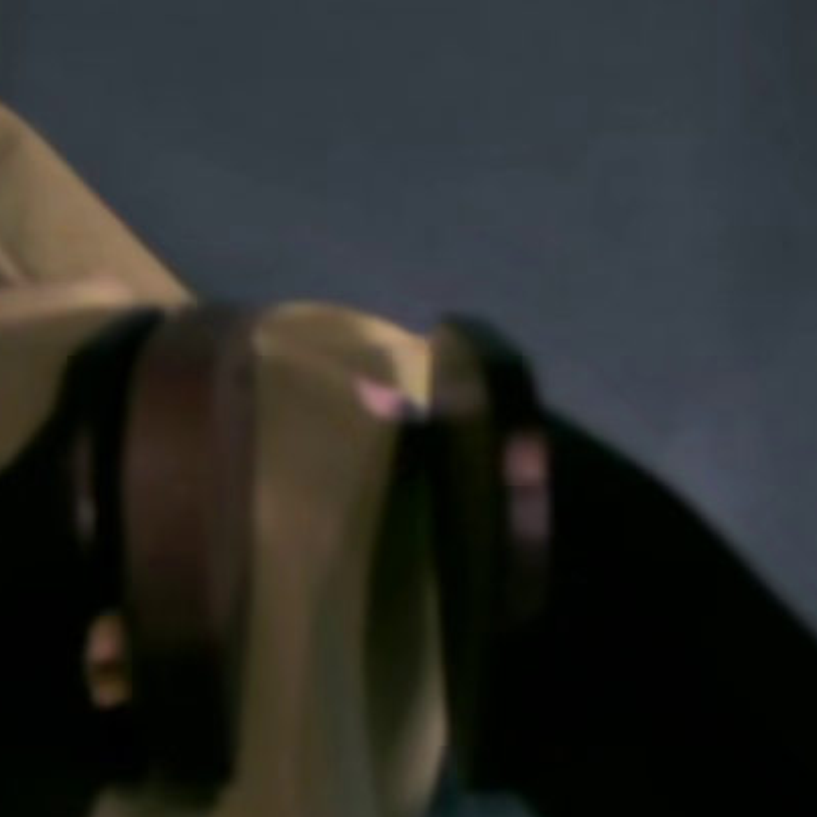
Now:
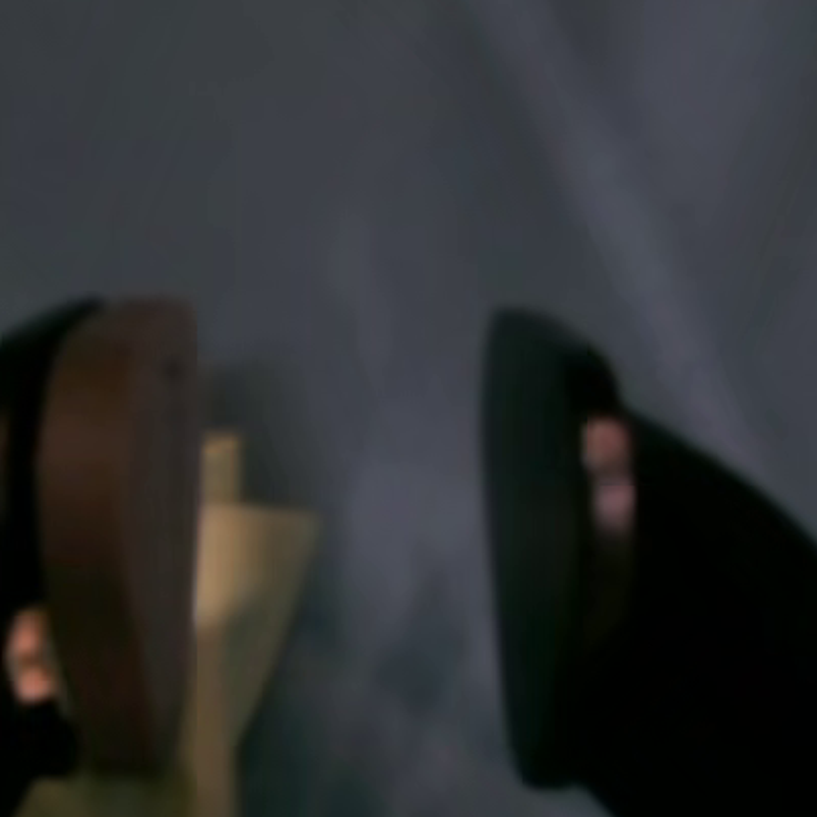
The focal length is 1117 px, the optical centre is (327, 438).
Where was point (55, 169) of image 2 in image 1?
[248, 10]
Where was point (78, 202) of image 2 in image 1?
[272, 50]
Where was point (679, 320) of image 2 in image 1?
out of view
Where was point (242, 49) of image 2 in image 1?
out of view
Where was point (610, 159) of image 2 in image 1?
out of view
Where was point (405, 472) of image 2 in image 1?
[638, 403]
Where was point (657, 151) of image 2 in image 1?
out of view
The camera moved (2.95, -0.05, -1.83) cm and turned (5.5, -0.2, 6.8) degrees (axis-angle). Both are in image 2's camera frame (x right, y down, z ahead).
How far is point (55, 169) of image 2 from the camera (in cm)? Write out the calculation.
Same point in image 1: (248, 10)
Lens distortion: small
Without the rotation = (248, 10) rotated by (-5.5, 0.2, -6.8) degrees = (212, 140)
Disparity in x = 212 - 55 = 157 px
Pixels from centre = 212 - 327 = -115 px
Depth = (focal length * move right - pixels from centre * move ahead) / disparity = (1117 * 2.95 - (-115) * (-1.83)) / 157 = (3295.15 - 210.45) / 157 = 3084.7 / 157 = 19.6 cm
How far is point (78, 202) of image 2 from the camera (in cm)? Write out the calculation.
Same point in image 1: (272, 50)
Lens distortion: small
Without the rotation = (272, 50) rotated by (-5.5, 0.2, -6.8) degrees = (239, 175)
Disparity in x = 239 - 78 = 161 px
Pixels from centre = 239 - 327 = -88 px
Depth = (focal length * move right - pixels from centre * move ahead) / disparity = (1117 * 2.95 - (-88) * (-1.83)) / 161 = (3295.15 - 161.04) / 161 = 3134.11 / 161 = 19.5 cm
